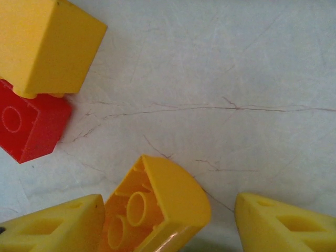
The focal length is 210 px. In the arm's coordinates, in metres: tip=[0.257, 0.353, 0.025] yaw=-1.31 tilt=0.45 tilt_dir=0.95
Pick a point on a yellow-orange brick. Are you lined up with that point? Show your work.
Yellow-orange brick: at (163, 201)
Spot straight below the gripper: (169, 204)
Offset right in the image ≈ 0.004 m
Offset up in the image ≈ 0.012 m
Image right, in the arm's axes = (cos(yaw), sin(yaw)) = (cos(-1.31), sin(-1.31)) = (0.258, -0.966)
Image up, in the arm's axes = (-sin(yaw), cos(yaw)) = (0.966, 0.258)
Move = offset right × image right + offset up × image up = 0.004 × (0.258, -0.966) + 0.012 × (0.966, 0.258) = (0.013, -0.001) m
Target = tip + move = (0.257, 0.353) + (0.013, -0.001) = (0.270, 0.352) m
Length of the move = √(0.013² + (-0.001)²) = 0.013 m
Lined up (within 0.02 m)? 0.013 < 0.02, so yes
